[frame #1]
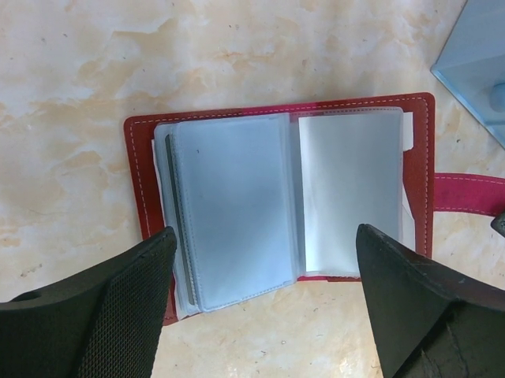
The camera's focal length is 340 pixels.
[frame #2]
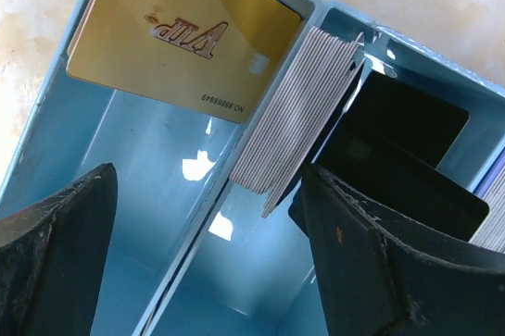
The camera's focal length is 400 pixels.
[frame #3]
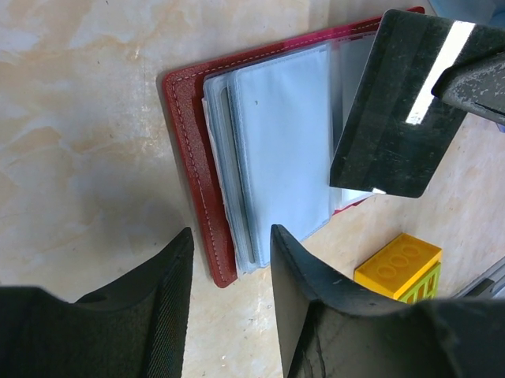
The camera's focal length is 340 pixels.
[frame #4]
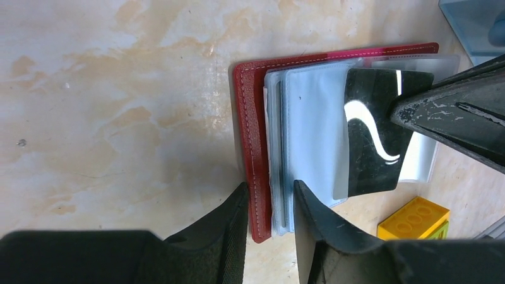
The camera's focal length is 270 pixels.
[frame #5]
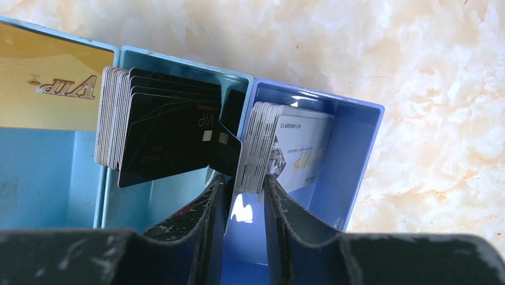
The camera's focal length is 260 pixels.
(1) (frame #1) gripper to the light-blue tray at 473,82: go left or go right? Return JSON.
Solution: {"value": "right"}
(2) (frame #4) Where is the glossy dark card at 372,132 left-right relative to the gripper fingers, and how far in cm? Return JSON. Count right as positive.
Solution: {"right_cm": 6.4}
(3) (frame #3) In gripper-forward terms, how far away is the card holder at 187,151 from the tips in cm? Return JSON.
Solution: {"value_cm": 1.7}
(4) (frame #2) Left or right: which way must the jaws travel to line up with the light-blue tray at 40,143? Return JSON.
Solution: {"value": "left"}
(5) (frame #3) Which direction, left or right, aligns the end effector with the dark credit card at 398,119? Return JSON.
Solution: {"value": "right"}
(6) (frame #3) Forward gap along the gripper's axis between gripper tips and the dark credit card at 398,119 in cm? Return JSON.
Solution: {"value_cm": 4.7}
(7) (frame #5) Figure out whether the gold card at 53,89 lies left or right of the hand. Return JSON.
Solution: {"value": "left"}
